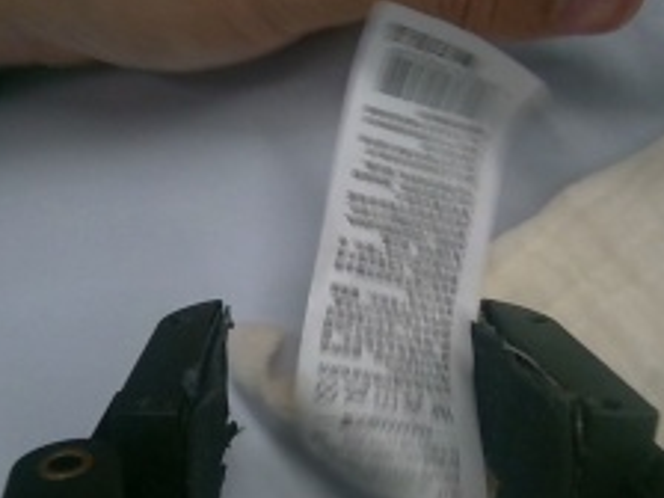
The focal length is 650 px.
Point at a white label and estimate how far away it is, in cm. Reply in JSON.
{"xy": [437, 87], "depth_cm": 13.4}
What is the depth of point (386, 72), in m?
0.130
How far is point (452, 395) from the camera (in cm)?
10.1
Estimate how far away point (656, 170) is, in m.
0.134
